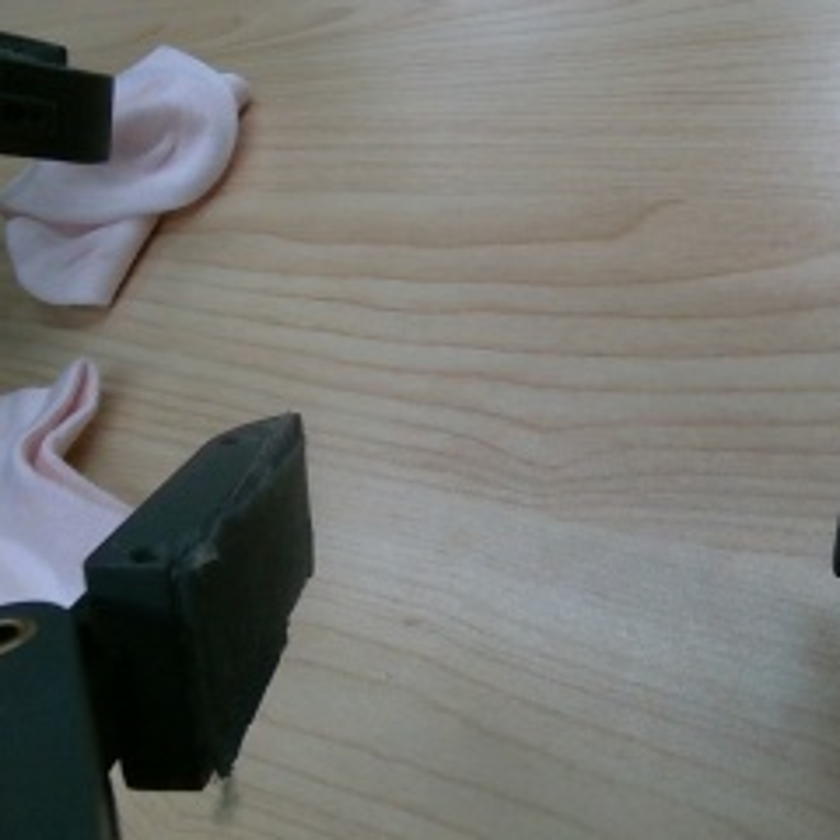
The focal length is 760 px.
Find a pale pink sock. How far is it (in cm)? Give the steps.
Pixel: (85, 211)
Edges: (23, 285), (212, 69)
Apparent size = √((212 − 23)² + (285 − 69)²) = 287 px
True size ≈ 8.6 cm
Distance from the camera = focal length × true size / apparent size = 760 × 8.6 / 287 = 22.8 cm
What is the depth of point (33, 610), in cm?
6.6
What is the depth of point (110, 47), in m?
0.310
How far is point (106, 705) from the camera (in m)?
0.066
